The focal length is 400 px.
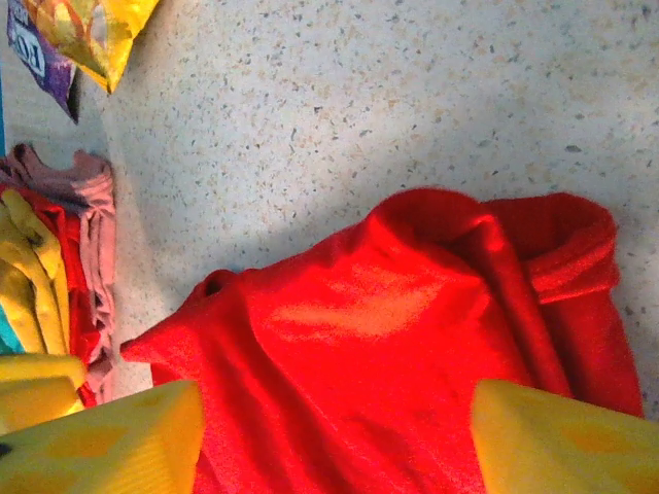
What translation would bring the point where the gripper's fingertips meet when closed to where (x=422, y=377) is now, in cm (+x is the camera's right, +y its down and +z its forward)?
(2.9, 0.7, 3.9)

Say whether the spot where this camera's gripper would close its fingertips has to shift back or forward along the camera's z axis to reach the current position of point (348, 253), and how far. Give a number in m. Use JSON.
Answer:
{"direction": "forward", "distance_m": 0.036}

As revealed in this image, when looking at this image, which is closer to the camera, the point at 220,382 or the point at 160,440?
the point at 160,440

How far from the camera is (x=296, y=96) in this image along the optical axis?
0.198m

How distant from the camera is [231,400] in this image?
7.36 inches

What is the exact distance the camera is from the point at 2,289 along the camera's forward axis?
10.91 inches

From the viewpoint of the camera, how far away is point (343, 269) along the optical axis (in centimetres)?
13.2

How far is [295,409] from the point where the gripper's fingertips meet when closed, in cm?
9.0

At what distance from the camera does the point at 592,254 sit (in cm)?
11.3

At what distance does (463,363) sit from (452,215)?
0.045 metres

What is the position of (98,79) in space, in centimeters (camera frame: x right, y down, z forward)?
(-15.5, -11.4, 26.6)

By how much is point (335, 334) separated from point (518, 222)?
2.87 inches

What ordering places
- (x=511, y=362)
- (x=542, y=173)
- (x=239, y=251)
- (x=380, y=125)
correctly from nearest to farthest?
(x=511, y=362), (x=542, y=173), (x=380, y=125), (x=239, y=251)

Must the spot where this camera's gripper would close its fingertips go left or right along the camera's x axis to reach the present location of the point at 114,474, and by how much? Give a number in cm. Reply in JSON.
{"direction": "left", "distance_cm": 3.3}

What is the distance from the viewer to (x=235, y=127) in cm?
22.8

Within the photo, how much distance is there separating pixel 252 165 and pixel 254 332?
96mm

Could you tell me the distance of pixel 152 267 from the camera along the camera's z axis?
0.298 metres

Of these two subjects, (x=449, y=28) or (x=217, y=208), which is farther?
(x=217, y=208)

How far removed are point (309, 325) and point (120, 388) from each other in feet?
0.925

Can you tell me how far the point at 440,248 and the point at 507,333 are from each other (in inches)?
1.23

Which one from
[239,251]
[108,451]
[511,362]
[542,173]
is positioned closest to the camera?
[108,451]

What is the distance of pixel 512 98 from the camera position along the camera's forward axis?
0.139m

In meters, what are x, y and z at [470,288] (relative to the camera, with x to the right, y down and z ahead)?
(0.040, 0.011, 0.115)

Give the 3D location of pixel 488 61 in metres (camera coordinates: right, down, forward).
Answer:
(0.056, -0.068, 0.142)

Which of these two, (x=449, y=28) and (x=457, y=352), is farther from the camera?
(x=449, y=28)

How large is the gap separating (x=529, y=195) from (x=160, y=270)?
0.248 meters

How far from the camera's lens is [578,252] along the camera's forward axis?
11.5cm
